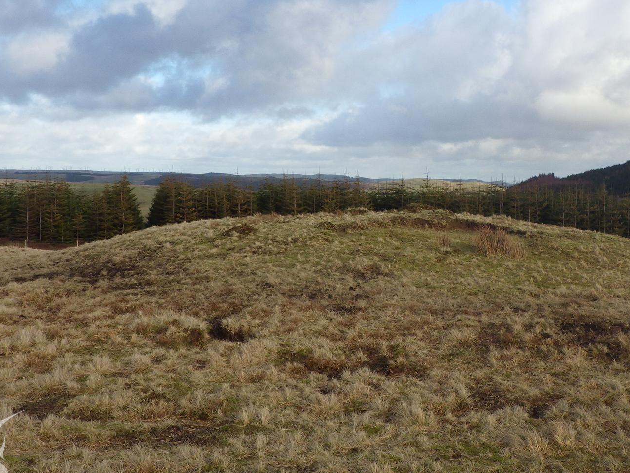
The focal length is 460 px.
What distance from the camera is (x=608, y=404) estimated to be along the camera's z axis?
756 cm

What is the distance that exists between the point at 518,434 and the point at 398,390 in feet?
8.18

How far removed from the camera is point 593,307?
13814 millimetres

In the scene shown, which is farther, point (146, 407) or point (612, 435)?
point (146, 407)

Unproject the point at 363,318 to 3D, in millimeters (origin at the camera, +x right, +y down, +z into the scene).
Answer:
(1452, 2391, 13293)

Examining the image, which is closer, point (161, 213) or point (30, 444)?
point (30, 444)

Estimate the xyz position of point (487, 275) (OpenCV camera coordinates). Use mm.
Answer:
(7090, 1634, 18229)

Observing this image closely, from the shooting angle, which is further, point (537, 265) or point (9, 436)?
point (537, 265)

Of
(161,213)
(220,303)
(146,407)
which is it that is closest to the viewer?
(146,407)

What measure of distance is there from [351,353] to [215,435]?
14.1ft

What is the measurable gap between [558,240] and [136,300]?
21100 millimetres

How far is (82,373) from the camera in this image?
9.57 m

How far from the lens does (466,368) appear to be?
956cm

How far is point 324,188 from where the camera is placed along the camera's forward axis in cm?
7422

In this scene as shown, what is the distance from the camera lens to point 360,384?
8816 millimetres

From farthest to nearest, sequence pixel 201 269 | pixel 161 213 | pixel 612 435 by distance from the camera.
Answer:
pixel 161 213
pixel 201 269
pixel 612 435

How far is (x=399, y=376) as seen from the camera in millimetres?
9372

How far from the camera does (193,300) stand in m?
15.6

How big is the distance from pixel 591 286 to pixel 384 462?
15.1m

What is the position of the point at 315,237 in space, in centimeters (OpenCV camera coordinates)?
(9, 8, 2361)

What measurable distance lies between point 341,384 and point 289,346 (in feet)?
8.37

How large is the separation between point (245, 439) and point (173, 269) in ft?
45.0

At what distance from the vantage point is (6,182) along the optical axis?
262 feet
